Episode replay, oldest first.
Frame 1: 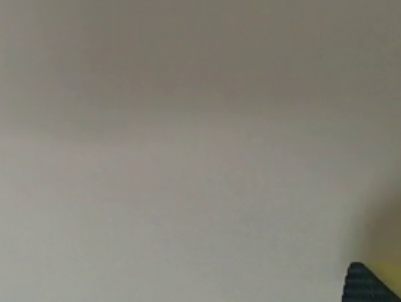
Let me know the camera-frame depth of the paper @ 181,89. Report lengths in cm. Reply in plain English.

The distance between the lens and the paper @ 181,89 is 9.7 cm.

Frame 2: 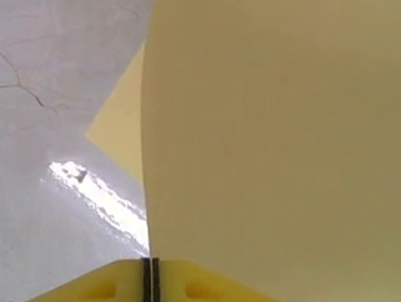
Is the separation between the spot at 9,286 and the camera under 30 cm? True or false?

True.

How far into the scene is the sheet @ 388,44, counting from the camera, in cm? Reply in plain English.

From the lens, the sheet @ 388,44 is about 14.8 cm away.

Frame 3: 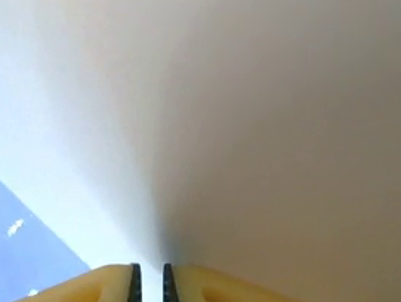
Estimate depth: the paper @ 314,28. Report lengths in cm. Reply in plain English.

Measured from the camera, the paper @ 314,28 is 5.3 cm away.

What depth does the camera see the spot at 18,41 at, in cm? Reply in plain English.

Measured from the camera, the spot at 18,41 is 8.9 cm away.

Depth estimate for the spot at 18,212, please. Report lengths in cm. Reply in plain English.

The z-distance from the camera to the spot at 18,212 is 13.2 cm.

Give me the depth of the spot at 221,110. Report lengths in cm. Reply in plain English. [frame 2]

The spot at 221,110 is at a depth of 16.4 cm.

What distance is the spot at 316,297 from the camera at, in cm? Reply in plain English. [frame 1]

The distance from the camera to the spot at 316,297 is 11.1 cm.

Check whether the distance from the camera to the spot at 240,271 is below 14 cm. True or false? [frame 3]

True.

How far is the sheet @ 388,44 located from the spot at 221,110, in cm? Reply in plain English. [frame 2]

distance from the sheet @ 388,44 to the spot at 221,110 is roughly 4.7 cm

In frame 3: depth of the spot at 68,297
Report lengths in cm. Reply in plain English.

The camera is separated from the spot at 68,297 by 8.0 cm.

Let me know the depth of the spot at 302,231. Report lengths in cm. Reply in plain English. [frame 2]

By my estimate, the spot at 302,231 is 15.9 cm from the camera.

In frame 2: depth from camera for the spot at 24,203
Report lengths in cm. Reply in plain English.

In camera coordinates, the spot at 24,203 has a depth of 18.9 cm.

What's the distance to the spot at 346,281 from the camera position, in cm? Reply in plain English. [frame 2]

The spot at 346,281 appears at a camera distance of 15.7 cm.

